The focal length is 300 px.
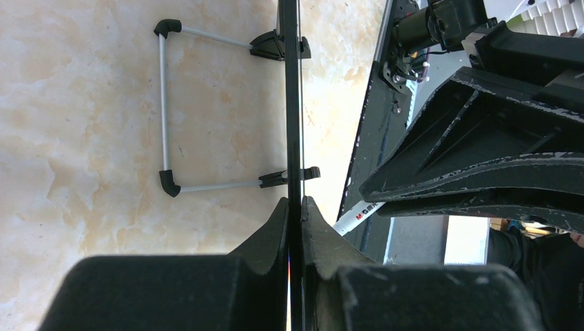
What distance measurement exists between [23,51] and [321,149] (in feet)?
0.99

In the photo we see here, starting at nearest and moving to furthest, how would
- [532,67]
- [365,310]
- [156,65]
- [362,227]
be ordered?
[365,310] → [532,67] → [156,65] → [362,227]

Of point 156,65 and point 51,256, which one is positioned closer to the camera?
point 51,256

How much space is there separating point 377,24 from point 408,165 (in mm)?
417

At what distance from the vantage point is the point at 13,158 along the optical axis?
201 mm

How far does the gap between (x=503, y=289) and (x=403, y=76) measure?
21.53 inches

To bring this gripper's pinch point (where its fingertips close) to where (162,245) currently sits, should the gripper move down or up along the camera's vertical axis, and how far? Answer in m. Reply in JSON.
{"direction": "down", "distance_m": 0.051}

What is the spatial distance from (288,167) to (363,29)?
1.357 ft

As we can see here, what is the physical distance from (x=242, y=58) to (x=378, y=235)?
1.065 ft

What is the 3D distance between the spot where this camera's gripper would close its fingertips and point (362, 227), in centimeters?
31.8

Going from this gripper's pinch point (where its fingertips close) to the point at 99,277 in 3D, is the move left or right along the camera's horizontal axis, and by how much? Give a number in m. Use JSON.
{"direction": "left", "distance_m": 0.022}

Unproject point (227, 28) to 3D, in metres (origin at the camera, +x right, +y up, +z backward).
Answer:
(-0.073, 0.144, -0.311)

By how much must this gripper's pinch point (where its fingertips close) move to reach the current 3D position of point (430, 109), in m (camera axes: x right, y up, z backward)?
(0.073, 0.050, -0.012)

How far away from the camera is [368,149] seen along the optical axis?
1.514ft

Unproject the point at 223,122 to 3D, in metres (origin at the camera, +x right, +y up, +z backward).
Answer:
(-0.075, 0.044, -0.305)

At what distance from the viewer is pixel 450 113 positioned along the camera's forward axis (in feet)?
0.53

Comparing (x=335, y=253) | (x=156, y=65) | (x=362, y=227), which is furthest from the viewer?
(x=362, y=227)

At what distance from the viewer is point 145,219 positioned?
0.830 ft

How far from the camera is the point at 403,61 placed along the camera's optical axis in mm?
527

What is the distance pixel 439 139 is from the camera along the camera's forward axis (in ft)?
0.51

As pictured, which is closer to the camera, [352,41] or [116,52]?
[116,52]

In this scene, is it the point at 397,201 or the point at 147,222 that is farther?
the point at 147,222

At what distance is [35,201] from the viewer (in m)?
0.21

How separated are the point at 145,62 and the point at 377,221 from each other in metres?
0.37

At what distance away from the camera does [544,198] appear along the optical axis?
0.394 ft

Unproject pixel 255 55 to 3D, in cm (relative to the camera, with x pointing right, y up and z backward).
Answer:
(-4.7, 12.3, -33.2)

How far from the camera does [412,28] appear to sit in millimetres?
484
